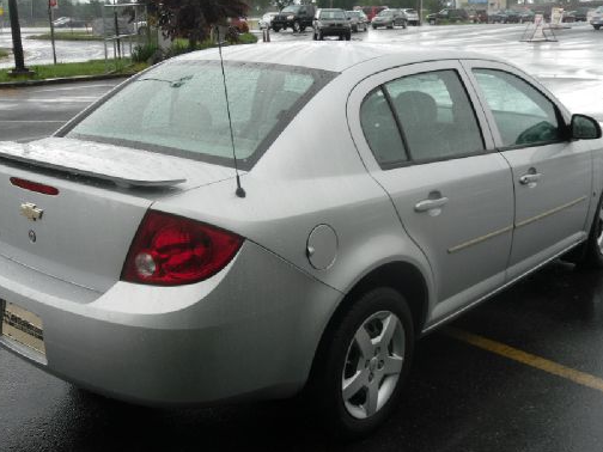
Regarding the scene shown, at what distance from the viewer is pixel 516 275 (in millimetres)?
4155

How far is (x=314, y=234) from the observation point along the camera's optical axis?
9.11ft

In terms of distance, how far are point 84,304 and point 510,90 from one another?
9.09 ft

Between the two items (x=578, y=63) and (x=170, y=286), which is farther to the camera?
(x=578, y=63)

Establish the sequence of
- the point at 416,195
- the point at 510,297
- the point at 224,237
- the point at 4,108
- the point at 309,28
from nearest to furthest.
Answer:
the point at 224,237
the point at 416,195
the point at 510,297
the point at 4,108
the point at 309,28

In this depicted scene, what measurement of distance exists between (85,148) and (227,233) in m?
0.98

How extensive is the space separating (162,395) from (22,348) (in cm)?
69

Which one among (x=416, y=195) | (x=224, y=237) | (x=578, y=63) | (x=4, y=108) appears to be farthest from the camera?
(x=578, y=63)

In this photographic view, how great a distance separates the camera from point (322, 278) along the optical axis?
2795mm

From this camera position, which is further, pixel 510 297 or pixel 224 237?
pixel 510 297

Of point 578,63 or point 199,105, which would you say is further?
point 578,63

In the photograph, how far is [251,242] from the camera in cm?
260

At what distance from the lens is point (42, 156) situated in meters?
3.03

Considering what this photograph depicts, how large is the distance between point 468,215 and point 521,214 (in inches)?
22.8

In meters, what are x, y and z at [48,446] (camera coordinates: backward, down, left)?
(-3.14, 0.91, 1.04)

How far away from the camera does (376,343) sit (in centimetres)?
316

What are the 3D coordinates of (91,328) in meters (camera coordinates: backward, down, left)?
(-2.62, 0.35, 0.72)

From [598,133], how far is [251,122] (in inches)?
97.3

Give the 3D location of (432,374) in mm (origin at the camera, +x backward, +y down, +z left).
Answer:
(-3818, 745, -655)

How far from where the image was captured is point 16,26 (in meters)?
20.9

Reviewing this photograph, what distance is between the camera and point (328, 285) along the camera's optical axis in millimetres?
2813

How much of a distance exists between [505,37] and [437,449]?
45224 millimetres

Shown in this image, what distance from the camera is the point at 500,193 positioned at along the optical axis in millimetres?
3770
